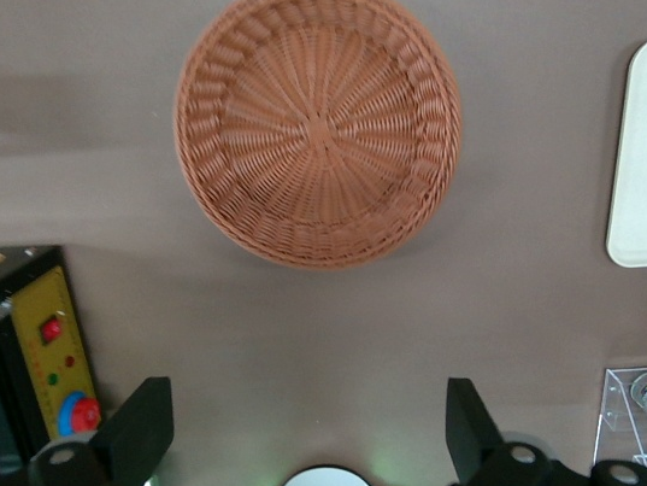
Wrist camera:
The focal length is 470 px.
the point at (206, 481) z-depth (meters): 0.710
distance from camera to the point at (387, 287) (meters): 0.588
the basket @ (318, 121) camera range (meters): 0.516
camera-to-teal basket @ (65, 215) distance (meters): teal basket not found
